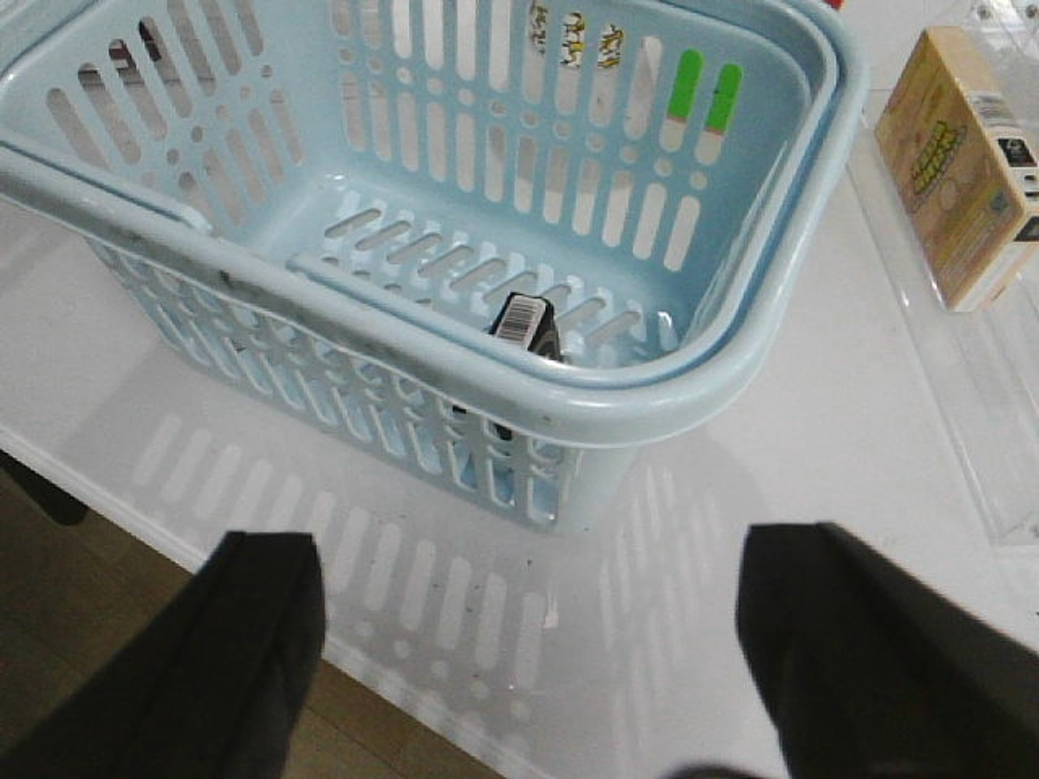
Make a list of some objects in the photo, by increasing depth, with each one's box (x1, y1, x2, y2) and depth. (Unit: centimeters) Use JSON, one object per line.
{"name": "brown cardboard box", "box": [877, 28, 1039, 312], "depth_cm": 44.8}
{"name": "clear plastic container", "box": [851, 2, 1039, 547], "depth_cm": 45.6}
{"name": "light blue plastic basket", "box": [0, 0, 867, 529], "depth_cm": 48.4}

